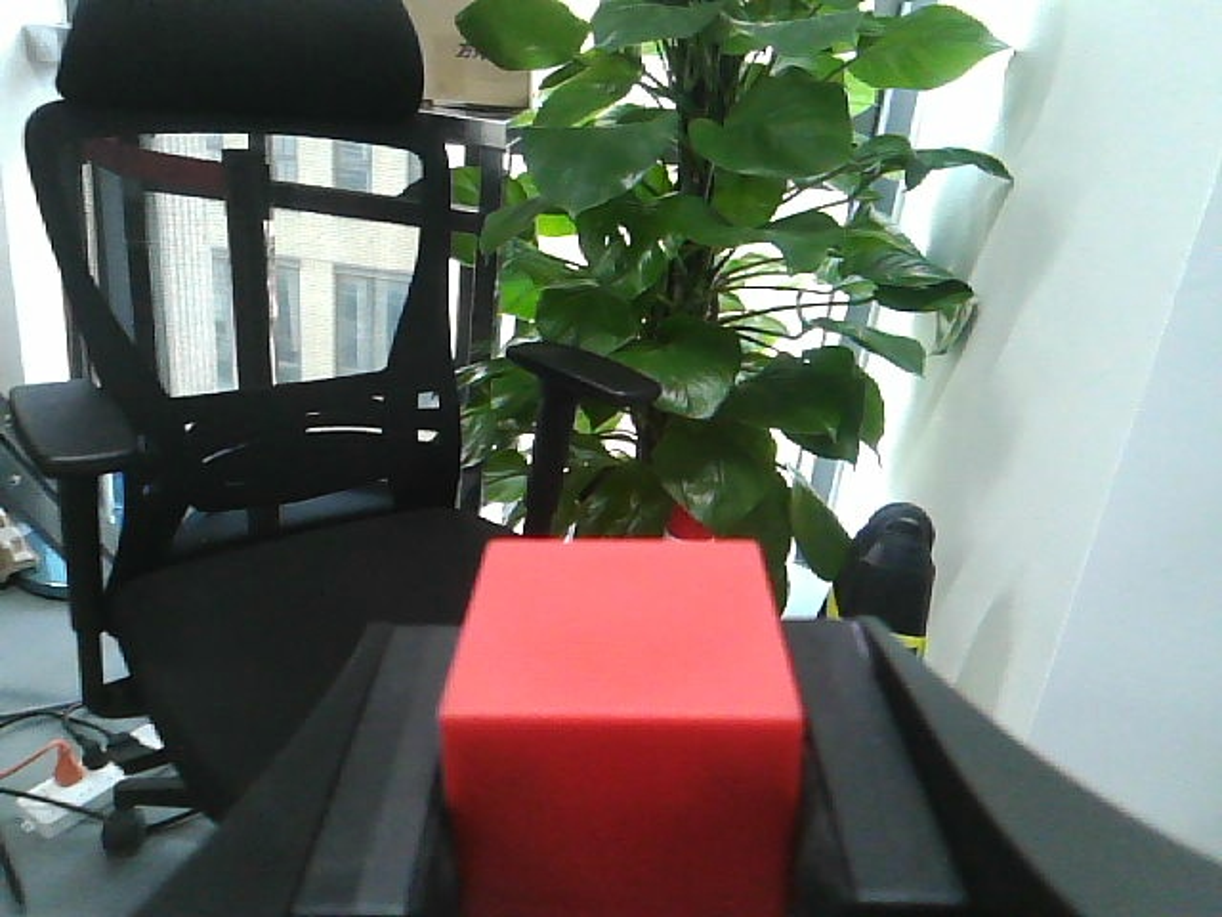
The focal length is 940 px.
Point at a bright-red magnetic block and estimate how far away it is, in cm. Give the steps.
Position in the image: (621, 707)
Endpoints: (442, 727), (802, 727)
Size in the image = 802 - 442 = 360 px
Physical size ≈ 3.0 cm
Distance = focal length × physical size / size in the image = 940 × 3.0 / 360 = 7.8 cm
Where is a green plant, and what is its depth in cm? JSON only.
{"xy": [707, 176], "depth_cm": 129.0}
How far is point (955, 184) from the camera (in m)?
1.550
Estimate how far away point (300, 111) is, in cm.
112.7
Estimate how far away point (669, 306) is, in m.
1.345
